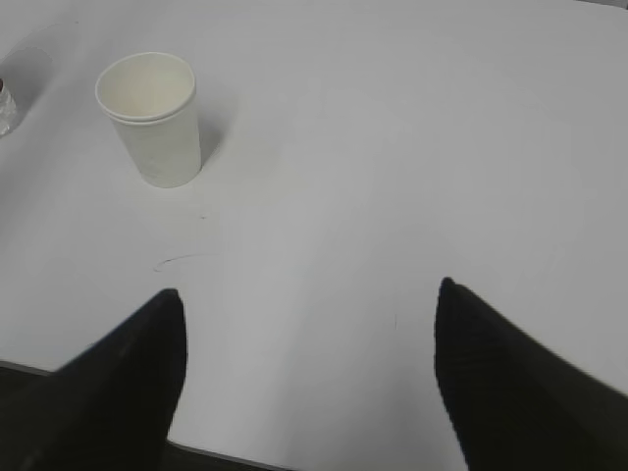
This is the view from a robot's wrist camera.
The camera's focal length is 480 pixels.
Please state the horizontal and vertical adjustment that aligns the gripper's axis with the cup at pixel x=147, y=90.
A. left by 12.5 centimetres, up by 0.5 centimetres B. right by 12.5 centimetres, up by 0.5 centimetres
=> A
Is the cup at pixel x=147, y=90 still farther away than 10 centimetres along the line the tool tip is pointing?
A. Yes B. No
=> A
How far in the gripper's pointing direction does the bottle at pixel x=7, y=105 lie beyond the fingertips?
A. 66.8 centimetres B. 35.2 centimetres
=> B
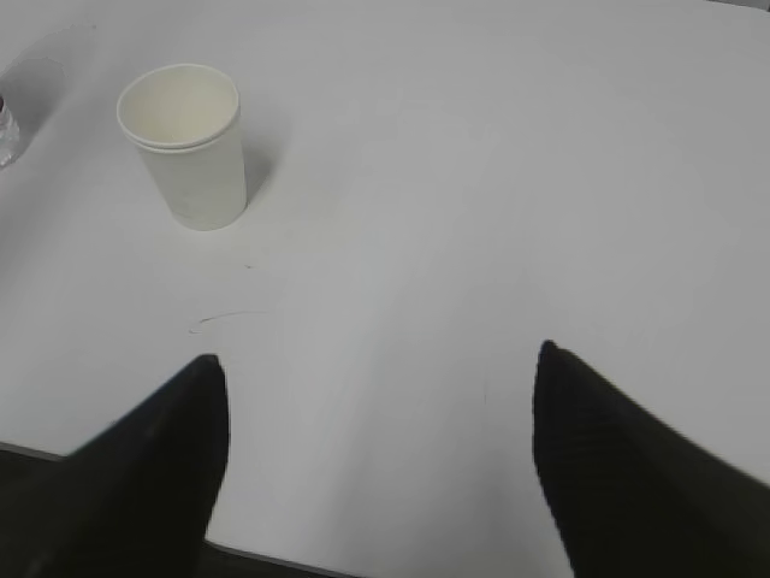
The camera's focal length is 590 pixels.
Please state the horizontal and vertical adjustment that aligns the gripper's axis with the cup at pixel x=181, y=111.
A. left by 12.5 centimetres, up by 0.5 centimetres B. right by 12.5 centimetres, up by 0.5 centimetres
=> A
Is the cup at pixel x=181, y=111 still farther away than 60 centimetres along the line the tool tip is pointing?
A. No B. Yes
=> A
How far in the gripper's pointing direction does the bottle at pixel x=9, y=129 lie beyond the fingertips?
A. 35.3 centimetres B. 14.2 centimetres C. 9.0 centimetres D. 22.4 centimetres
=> A
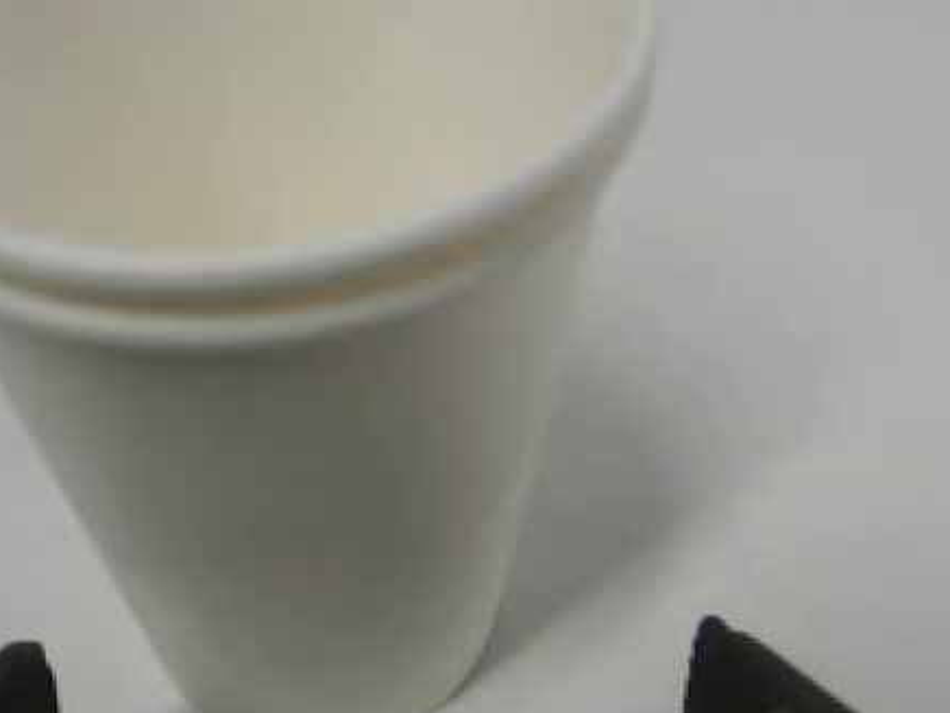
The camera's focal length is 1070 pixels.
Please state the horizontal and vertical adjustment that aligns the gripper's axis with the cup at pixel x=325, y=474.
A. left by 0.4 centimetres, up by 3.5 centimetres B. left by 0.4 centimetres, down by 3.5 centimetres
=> A
